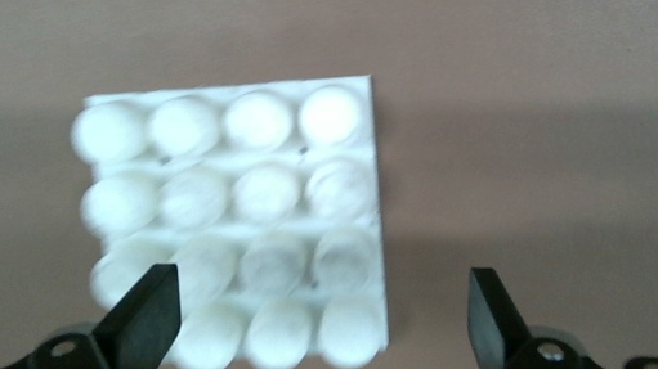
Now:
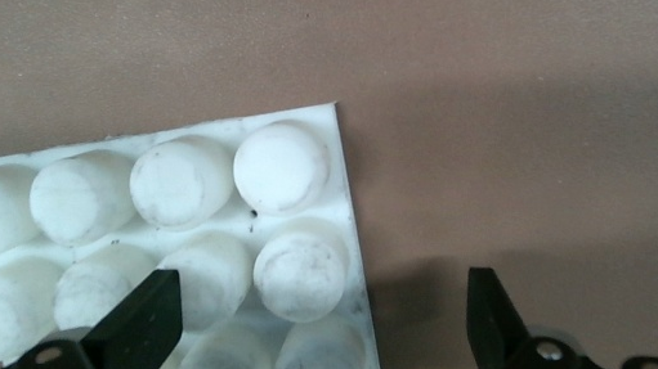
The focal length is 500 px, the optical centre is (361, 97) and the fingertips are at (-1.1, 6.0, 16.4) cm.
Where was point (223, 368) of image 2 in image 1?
[278, 254]
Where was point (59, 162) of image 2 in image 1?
[171, 100]
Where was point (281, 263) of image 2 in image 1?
[328, 182]
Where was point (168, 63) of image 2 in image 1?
[248, 36]
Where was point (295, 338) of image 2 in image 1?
[332, 234]
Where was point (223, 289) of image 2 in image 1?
[282, 200]
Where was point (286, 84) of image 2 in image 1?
[335, 59]
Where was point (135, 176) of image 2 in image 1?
[231, 113]
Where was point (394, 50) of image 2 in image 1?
[415, 43]
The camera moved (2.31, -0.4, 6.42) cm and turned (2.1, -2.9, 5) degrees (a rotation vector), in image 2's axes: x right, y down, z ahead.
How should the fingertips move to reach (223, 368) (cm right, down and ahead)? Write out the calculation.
In image 1: (278, 254)
Lens distortion: small
With the camera's turn undone = (278, 254) rotated by (-2.1, 2.9, -5) degrees = (318, 279)
Parallax in x = 318 - 223 = 95 px
Pixels from centre = 318 - 361 = -43 px
Depth = (focal length * move right - pixels from centre * move ahead) / parallax = (500 * 2.31 - (-43) * 6.42) / 95 = (1155 - (-276.06)) / 95 = 1431.06 / 95 = 15.1 cm
Right of the camera: about -4.2 cm
Down from the camera: about 8.3 cm
Offset = (right, down, depth) - fingertips = (-4.2, 8.3, 15.1) - (-1.1, 6.0, 16.4) = (-3.1, 2.3, -1.3) cm
Between the fingers? no
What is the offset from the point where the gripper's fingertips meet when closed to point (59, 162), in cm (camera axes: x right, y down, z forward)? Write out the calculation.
In image 1: (171, 100)
Lens distortion: small
With the camera's turn undone = (171, 100) rotated by (-2.1, 2.9, -5) degrees = (201, 133)
Parallax in x = 201 - 59 = 142 px
Pixels from centre = 201 - 361 = -160 px
Depth = (focal length * move right - pixels from centre * move ahead) / parallax = (500 * 2.31 - (-160) * 6.42) / 142 = (1155 - (-1027.2)) / 142 = 2182.2 / 142 = 15.4 cm
Right of the camera = (x - centre x) * depth / focal length = (59 - 361) * 15.4 / 500 = -9.3 cm
Down from the camera = (y - centre y) * depth / focal length = (162 - 97) * 15.4 / 500 = 2.0 cm
Offset = (right, down, depth) - fingertips = (-9.3, 2.0, 15.4) - (-1.1, 6.0, 16.4) = (-8.2, -4.0, -1.0) cm
Between the fingers? no
